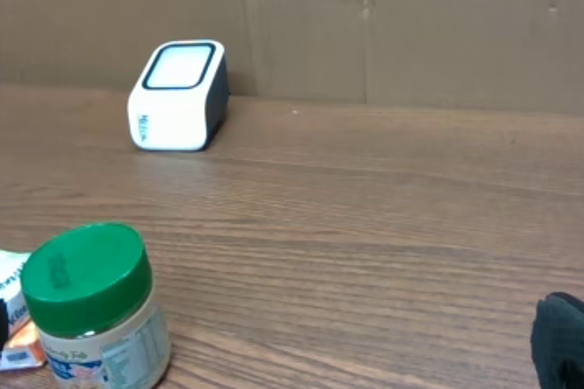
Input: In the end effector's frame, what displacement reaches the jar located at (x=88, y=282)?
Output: 97 mm to the left, then 115 mm down, then 138 mm forward
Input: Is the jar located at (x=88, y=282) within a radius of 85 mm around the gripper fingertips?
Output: nope
